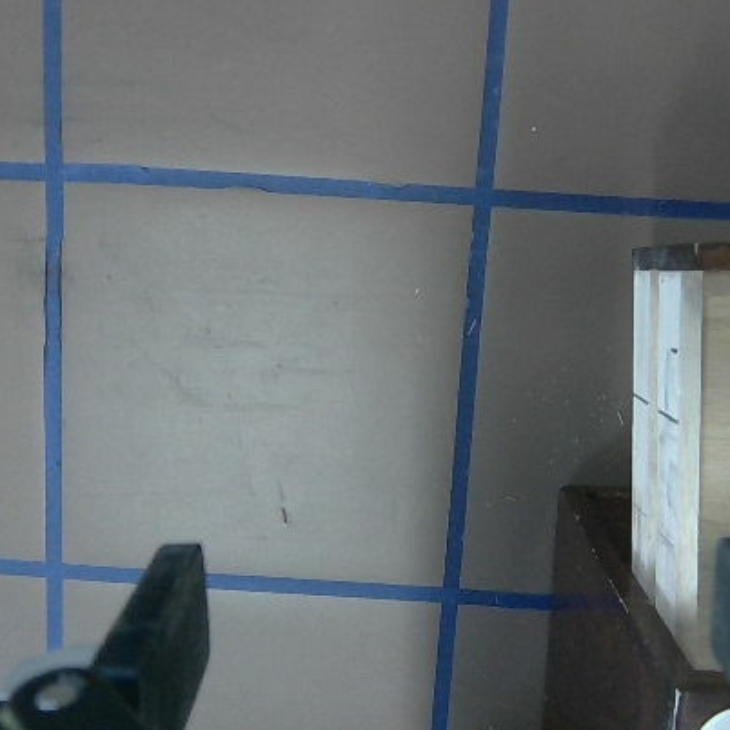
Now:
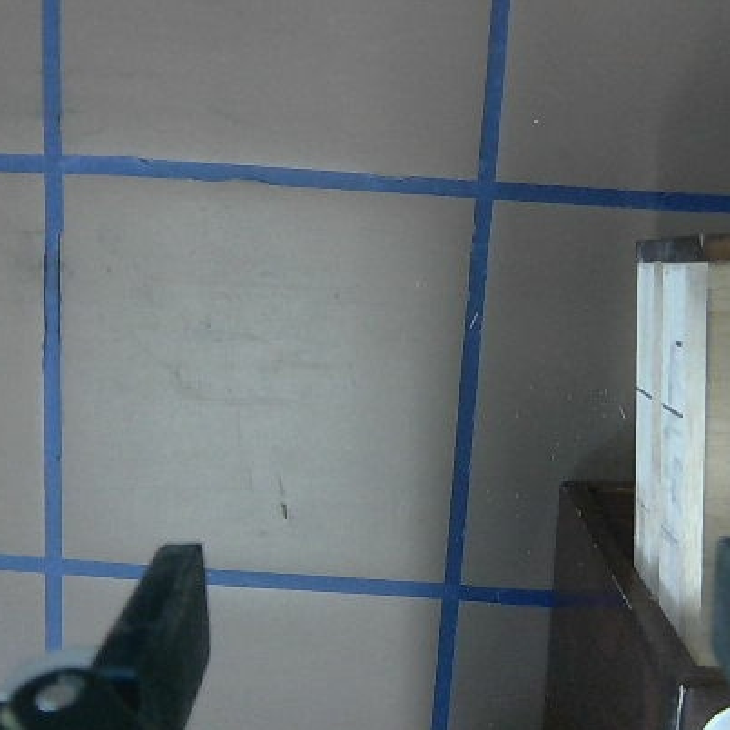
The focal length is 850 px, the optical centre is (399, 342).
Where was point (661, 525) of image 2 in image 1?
[658, 530]
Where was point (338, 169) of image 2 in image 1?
[337, 177]
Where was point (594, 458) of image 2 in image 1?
[592, 463]
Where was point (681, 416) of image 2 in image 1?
[677, 422]
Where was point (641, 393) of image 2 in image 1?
[638, 399]
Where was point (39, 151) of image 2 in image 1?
[40, 159]
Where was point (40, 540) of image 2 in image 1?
[41, 544]
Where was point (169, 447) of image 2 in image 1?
[170, 452]
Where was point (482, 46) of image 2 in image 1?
[480, 54]
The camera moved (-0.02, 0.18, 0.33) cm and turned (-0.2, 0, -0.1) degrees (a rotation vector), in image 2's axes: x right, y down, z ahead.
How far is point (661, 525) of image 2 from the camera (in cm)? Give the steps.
Match in image 1: (658, 530)
Lens distortion: small
Without the rotation = (658, 530) rotated by (0.2, 0, 0.1) degrees = (657, 527)
Parallax in x = 657 - 661 = -4 px, too small to triangulate
Estimated depth ≈ 34.4 cm
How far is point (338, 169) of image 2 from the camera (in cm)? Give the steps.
Match in image 1: (337, 177)
Lens distortion: small
Without the rotation = (337, 177) rotated by (0.2, 0, 0.1) degrees = (337, 174)
Parallax in y = 174 - 169 = 5 px, too small to triangulate
Estimated depth ≈ 46.3 cm
